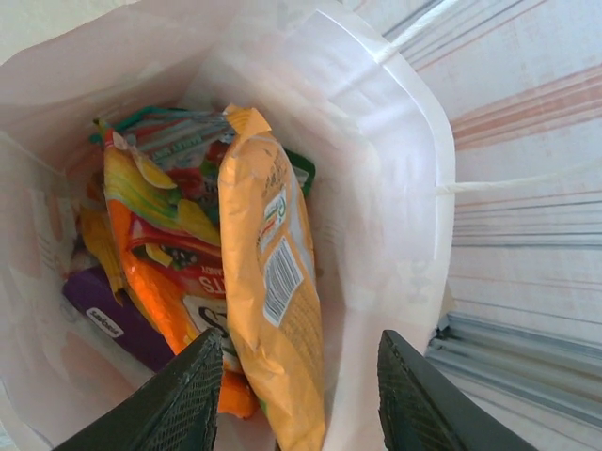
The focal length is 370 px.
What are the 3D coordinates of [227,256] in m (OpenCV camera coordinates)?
(-0.026, 0.012, 0.135)

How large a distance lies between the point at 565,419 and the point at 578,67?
0.343m

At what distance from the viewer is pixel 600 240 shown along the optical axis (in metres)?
0.344

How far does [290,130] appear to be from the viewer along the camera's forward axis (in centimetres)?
25.5

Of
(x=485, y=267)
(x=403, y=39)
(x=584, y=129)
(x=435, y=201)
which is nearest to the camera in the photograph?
(x=435, y=201)

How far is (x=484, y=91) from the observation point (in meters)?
0.375

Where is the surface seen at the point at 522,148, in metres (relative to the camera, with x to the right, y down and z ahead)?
(0.224, -0.075, 0.368)

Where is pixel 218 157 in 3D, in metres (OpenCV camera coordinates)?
(-0.061, -0.050, 0.281)

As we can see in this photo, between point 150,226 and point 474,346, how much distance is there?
493 millimetres

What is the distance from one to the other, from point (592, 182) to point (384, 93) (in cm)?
26.8

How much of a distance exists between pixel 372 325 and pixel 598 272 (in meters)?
0.279

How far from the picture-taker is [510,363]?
0.464m

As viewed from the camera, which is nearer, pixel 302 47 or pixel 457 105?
pixel 302 47

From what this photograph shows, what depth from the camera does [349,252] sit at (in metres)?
0.263

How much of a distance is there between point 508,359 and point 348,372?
14.51 inches

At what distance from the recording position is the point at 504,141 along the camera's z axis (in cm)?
37.9

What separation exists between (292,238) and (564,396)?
0.405 metres

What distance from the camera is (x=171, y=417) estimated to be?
0.214 feet

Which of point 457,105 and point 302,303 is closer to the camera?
point 302,303

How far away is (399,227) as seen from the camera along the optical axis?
8.63 inches

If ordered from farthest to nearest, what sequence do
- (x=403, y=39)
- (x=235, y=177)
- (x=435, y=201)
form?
(x=403, y=39), (x=435, y=201), (x=235, y=177)

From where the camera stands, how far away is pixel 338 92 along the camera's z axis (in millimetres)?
195

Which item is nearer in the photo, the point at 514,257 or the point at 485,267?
the point at 514,257
